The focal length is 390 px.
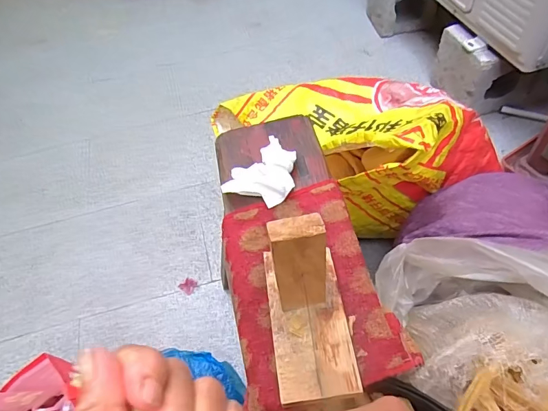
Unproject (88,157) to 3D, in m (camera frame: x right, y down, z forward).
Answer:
(-0.561, -0.146, 1.179)

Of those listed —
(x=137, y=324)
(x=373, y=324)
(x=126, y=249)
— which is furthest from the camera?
(x=126, y=249)

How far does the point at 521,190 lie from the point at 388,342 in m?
0.370

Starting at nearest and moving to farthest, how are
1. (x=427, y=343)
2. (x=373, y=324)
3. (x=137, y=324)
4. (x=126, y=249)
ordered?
(x=373, y=324)
(x=427, y=343)
(x=137, y=324)
(x=126, y=249)

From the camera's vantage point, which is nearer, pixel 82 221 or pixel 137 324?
pixel 137 324

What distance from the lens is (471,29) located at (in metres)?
1.031

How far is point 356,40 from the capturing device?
1412mm

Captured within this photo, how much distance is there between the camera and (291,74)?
1303 mm

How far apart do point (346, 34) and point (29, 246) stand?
49.03 inches

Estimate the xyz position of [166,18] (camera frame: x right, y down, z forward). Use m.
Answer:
(-0.451, -0.780, 1.634)

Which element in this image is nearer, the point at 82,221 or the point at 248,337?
the point at 248,337

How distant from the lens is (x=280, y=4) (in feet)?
5.282

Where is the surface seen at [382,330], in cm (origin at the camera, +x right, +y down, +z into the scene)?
(10.5, 12.1, 38.0)

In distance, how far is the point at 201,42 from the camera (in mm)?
1501

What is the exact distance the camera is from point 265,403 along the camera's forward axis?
1.177 feet

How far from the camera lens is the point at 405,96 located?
0.757 metres

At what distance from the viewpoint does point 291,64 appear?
4.448 ft

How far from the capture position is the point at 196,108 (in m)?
1.289

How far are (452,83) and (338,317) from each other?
3.200 feet

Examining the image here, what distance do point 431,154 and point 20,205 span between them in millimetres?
1052

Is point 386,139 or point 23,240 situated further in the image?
point 23,240

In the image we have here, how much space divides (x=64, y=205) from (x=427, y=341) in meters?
0.986

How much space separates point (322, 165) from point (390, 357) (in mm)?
243
